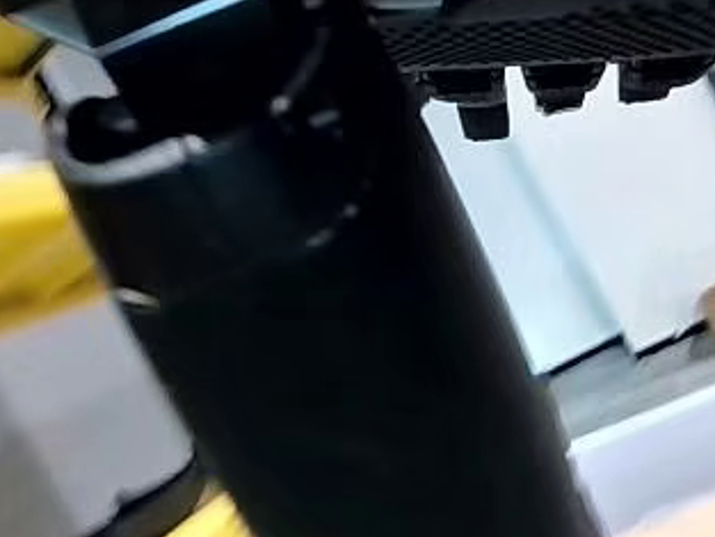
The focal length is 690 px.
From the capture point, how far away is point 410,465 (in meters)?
0.071

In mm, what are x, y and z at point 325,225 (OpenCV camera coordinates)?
(-3, -4, 62)

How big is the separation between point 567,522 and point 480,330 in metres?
0.029

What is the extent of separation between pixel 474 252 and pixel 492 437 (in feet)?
0.065

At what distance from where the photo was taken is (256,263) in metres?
0.063

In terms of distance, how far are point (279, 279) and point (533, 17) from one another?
4.0 centimetres

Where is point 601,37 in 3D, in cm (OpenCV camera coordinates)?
(3.0, -2.9, 7.9)

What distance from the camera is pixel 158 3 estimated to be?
6.3 cm

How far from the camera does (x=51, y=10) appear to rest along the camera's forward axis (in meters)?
0.066

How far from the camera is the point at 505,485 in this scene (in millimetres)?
75

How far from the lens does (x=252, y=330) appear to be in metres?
0.066

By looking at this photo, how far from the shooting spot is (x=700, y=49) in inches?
3.22

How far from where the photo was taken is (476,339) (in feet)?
0.231

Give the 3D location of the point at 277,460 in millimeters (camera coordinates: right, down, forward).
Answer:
(-7, 19, 72)

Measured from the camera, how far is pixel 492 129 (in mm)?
140
